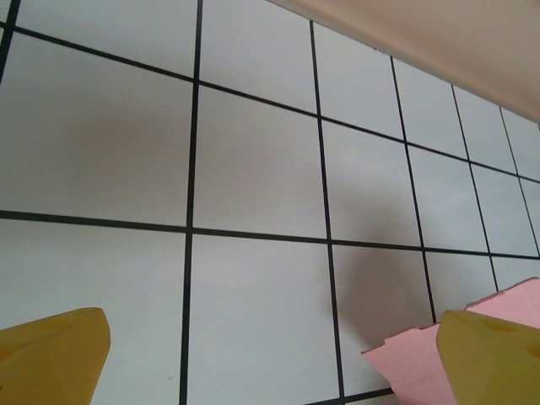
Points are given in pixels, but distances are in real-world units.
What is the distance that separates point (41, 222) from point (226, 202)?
96mm

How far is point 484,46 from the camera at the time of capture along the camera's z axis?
0.375 meters

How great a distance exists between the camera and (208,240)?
0.635ft

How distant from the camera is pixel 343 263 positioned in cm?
23.6

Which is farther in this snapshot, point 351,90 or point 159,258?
point 351,90

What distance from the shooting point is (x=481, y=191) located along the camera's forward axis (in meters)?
0.351

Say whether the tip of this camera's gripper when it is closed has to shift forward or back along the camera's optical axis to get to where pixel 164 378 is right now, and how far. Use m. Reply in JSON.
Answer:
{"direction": "forward", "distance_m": 0.069}

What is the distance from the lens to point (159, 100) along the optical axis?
202 millimetres

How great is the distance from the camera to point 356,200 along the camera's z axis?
0.850 ft

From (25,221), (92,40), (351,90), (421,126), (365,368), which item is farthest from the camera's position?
(421,126)

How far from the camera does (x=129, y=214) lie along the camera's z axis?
0.579 ft

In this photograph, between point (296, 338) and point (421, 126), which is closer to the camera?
point (296, 338)

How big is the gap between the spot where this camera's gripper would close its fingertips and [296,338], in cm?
12.0

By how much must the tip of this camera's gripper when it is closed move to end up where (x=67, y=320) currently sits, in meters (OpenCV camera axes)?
(-0.051, -0.006, -0.012)

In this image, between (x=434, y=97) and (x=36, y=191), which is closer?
(x=36, y=191)

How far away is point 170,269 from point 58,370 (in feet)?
0.346

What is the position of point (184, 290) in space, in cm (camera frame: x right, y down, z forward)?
(-4.5, 4.6, 17.9)

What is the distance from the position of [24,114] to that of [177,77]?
88 millimetres

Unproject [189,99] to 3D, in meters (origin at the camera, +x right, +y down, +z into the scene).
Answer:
(-0.051, -0.067, 0.213)

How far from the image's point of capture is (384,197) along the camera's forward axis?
275 mm

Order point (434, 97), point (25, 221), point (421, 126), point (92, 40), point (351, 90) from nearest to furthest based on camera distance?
point (25, 221)
point (92, 40)
point (351, 90)
point (421, 126)
point (434, 97)

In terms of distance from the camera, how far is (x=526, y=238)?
1.215ft

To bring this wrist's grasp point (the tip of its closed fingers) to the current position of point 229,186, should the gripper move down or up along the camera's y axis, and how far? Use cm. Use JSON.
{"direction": "up", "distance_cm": 4.6}

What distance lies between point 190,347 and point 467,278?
0.254 meters

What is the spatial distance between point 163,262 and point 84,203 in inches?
1.95

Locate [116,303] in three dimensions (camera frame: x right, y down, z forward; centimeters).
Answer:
(-7.4, 4.8, 16.2)

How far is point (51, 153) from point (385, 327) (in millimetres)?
235
